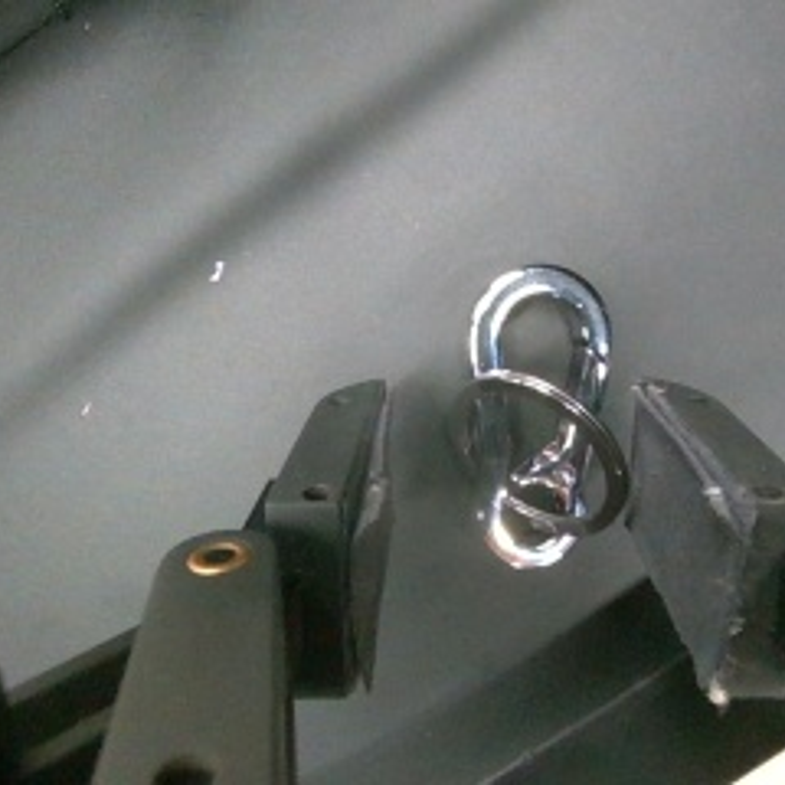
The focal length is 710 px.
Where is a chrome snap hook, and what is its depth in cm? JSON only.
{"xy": [538, 515], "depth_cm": 10.8}
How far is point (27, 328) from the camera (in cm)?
12.2
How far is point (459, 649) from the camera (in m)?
0.125
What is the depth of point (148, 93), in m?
0.117
